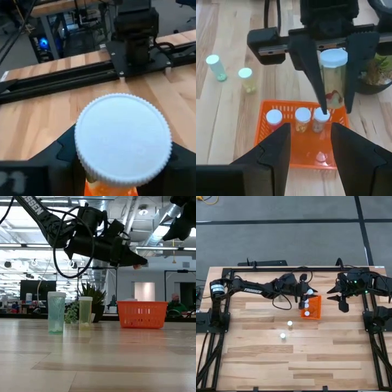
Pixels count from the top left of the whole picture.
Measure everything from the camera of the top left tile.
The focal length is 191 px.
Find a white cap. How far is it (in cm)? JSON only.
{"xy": [123, 138], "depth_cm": 5.0}
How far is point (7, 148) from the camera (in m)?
0.346
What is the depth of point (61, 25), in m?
2.675
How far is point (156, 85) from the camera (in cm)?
40.6
